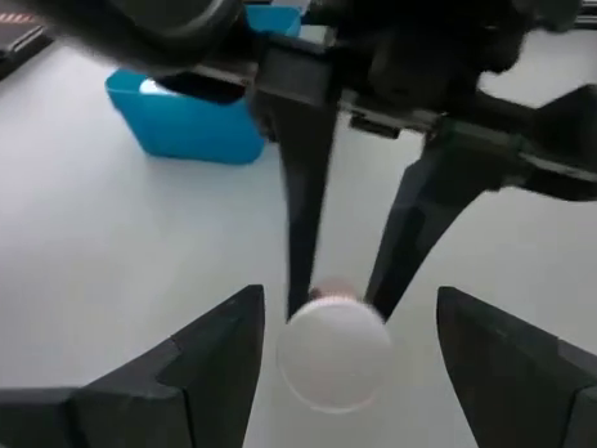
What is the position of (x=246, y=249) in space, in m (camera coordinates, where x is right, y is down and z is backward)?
(-0.036, 0.017, -0.291)

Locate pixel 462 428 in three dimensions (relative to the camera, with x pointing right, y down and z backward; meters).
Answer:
(0.082, 0.101, -0.201)

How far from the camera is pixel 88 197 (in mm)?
338

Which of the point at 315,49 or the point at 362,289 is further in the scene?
the point at 362,289

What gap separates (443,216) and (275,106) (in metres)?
0.06

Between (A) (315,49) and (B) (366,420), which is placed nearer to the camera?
(A) (315,49)

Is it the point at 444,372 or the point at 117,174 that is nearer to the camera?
the point at 444,372

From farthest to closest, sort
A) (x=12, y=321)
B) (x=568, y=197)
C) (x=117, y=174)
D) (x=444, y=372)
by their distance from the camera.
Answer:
(x=117, y=174) → (x=12, y=321) → (x=444, y=372) → (x=568, y=197)

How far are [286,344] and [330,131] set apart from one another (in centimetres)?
6.4

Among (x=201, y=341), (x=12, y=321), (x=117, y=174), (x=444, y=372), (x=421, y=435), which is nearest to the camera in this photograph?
(x=201, y=341)

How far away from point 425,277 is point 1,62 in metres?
0.52

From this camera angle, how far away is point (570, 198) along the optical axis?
0.16m

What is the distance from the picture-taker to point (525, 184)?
0.537 feet

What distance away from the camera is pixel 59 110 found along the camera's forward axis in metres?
0.43

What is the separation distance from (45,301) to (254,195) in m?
0.16

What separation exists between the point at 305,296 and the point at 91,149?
0.32m

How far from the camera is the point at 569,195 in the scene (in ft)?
0.52

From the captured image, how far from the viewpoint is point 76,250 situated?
0.30 metres

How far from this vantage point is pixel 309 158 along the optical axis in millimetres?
127

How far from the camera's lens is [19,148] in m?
0.39

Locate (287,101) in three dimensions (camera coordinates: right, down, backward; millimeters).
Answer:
(-3, -35, -121)

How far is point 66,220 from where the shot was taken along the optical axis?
32.1 cm

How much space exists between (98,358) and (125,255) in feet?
0.25
